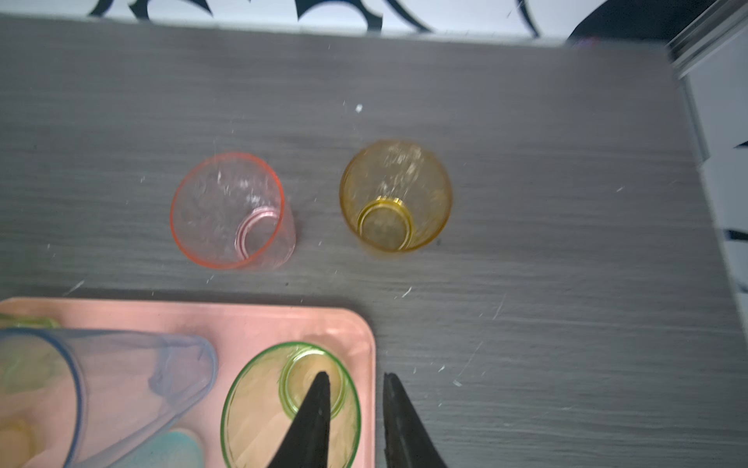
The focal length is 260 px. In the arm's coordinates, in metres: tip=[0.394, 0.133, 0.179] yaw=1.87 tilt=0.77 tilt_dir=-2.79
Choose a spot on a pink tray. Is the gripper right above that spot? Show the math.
Pink tray: pixel (242, 328)
Going straight down, the gripper lands at: (364, 346)
Gap right in the image: about -0.118 m
Gap up in the image: about 0.015 m
Image right, in the arm's axes = (cos(yaw), sin(yaw)) = (cos(1.87), sin(1.87)) = (-0.295, 0.956)
Image up, in the arm's axes = (-sin(yaw), cos(yaw)) = (-0.956, -0.295)
Move = gap right * image right + gap up * image up = -0.118 * (-0.295, 0.956) + 0.015 * (-0.956, -0.295) = (0.020, -0.117) m
Goal = tip + move = (0.394, 0.133) + (0.020, -0.117) = (0.414, 0.016) m
Length of the move = sqrt(0.020^2 + (-0.117)^2) = 0.119 m
Lined up (within 0.02 m)? 0.119 >= 0.02, so no
